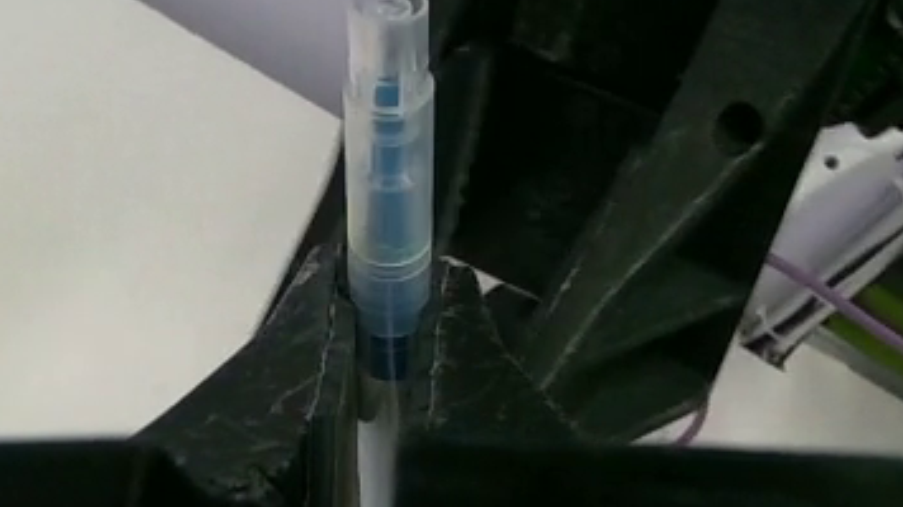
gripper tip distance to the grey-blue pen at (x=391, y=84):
54 millimetres
